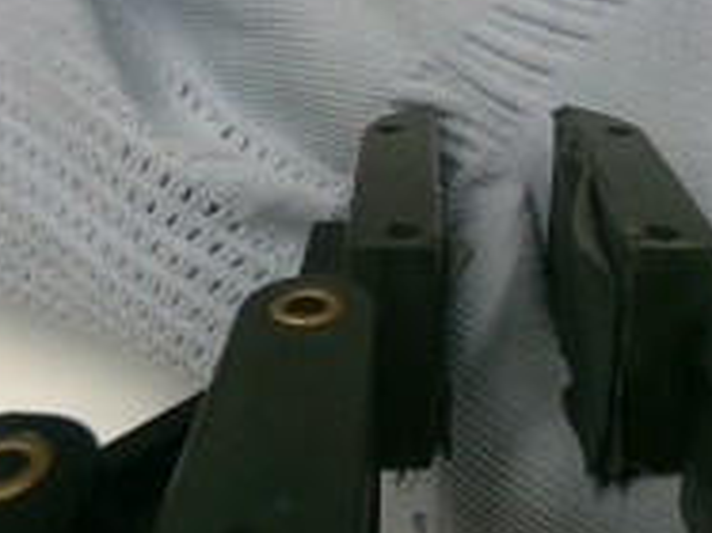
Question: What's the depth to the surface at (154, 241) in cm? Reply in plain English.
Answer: 10.4 centimeters.

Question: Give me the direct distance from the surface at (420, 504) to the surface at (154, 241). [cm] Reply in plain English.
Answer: approx 4.5 centimeters

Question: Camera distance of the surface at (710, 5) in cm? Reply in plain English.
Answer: About 10.7 centimeters.

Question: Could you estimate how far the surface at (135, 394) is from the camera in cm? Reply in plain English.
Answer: 12.1 centimeters from the camera.

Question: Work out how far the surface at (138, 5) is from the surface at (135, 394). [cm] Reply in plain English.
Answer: It's about 6.3 centimeters.

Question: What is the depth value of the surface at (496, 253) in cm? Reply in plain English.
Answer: Maybe 9.5 centimeters.

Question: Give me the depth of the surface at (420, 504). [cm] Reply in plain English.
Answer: The depth is 9.3 centimeters.

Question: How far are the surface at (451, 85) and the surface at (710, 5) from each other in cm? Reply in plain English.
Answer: 3.7 centimeters or so.

